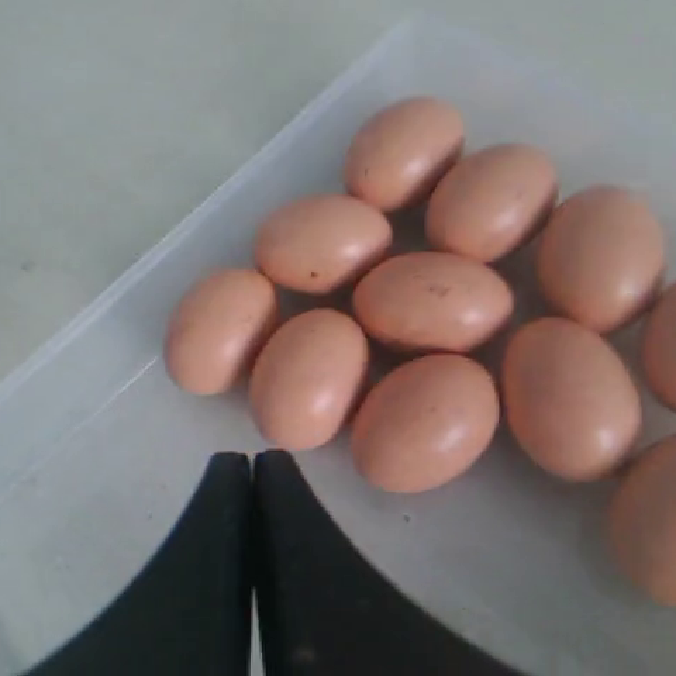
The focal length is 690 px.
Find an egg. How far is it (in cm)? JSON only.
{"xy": [571, 395], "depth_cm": 22.7}
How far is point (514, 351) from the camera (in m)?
0.237
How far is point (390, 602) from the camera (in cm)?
7.3
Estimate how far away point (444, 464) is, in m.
0.228
